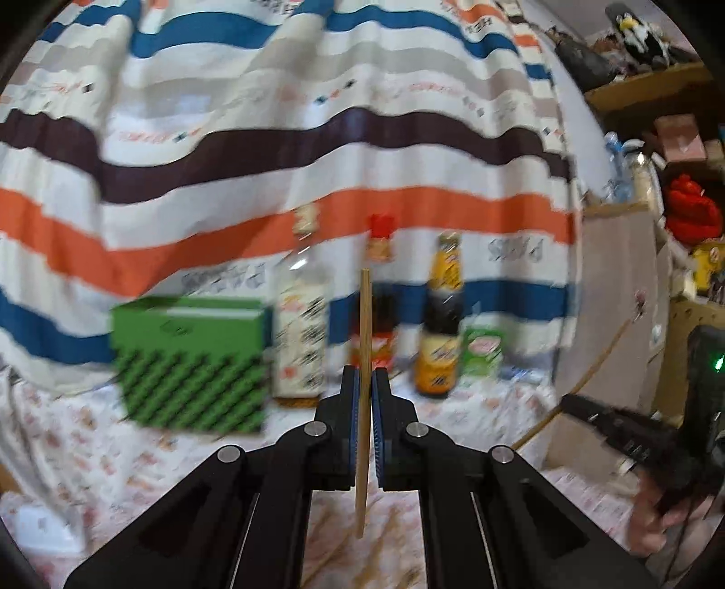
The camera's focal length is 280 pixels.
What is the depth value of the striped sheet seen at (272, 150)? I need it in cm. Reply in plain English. The scene depth at the striped sheet seen at (272, 150) is 32.3 centimetres.
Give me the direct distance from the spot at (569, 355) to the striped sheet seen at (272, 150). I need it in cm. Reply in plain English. Going straight from the spot at (569, 355) to the striped sheet seen at (272, 150) covers 61.2 centimetres.
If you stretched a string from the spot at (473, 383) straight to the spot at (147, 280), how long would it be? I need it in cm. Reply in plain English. Taking depth into account, the spot at (473, 383) and the spot at (147, 280) are 50.6 centimetres apart.
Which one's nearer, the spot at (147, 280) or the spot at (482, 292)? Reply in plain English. Looking at the spot at (147, 280) and the spot at (482, 292), what sits nearer the lens is the spot at (147, 280).
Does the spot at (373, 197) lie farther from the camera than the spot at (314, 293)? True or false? true
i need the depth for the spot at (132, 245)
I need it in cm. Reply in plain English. The distance from the camera to the spot at (132, 245) is 25.4 centimetres.
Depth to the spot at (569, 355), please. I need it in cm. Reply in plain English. Seen from the camera, the spot at (569, 355) lies at a depth of 41.7 centimetres.
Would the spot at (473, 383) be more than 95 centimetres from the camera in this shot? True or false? false
